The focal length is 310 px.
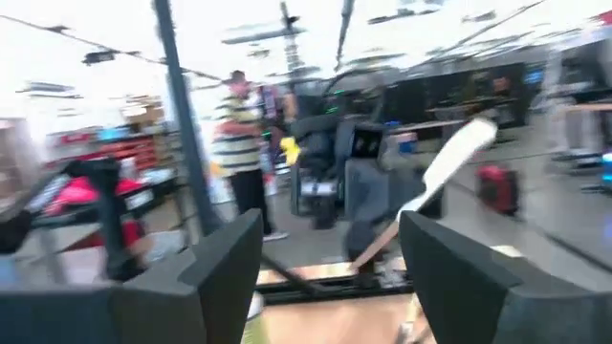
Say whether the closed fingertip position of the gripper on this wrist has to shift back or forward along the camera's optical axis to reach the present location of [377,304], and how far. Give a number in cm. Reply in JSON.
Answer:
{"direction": "forward", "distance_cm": 58.1}

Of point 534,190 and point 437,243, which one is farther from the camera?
point 534,190

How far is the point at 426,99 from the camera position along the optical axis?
4.90m

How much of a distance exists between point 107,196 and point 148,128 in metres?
4.22

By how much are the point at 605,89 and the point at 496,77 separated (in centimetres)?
172.0

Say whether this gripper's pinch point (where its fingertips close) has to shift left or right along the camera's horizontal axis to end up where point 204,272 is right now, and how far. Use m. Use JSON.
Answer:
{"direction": "left", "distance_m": 0.031}

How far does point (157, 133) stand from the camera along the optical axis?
4.52 metres

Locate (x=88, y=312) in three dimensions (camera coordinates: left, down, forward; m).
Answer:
(0.024, 0.016, 0.034)

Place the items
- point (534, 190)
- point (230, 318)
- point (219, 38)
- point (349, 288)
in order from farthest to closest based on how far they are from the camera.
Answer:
point (219, 38) → point (534, 190) → point (349, 288) → point (230, 318)

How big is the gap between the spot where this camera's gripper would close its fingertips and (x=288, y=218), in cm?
367.5

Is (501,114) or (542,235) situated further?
(501,114)

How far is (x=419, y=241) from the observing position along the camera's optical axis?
3.56 inches

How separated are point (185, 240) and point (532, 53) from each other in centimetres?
556.2

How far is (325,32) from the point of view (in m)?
4.59

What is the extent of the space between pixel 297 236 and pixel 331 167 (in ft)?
9.35

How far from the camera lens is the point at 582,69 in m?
3.38

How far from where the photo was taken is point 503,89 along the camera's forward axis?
15.971ft

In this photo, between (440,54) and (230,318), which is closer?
(230,318)

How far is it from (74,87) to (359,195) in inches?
197.37

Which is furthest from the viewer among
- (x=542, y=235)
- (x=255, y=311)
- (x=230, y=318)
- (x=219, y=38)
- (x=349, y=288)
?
(x=219, y=38)

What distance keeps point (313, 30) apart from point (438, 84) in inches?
83.77

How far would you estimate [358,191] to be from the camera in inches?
12.22

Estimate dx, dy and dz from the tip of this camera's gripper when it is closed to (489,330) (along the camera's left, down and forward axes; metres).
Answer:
(-0.027, 0.015, -0.046)

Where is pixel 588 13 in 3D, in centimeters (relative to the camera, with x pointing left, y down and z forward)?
(-368.0, -200.6, 400.0)

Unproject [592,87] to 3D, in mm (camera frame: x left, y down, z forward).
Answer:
(-3109, -879, 3324)

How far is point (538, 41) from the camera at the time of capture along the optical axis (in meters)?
4.72

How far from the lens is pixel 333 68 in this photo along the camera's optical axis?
15.511ft
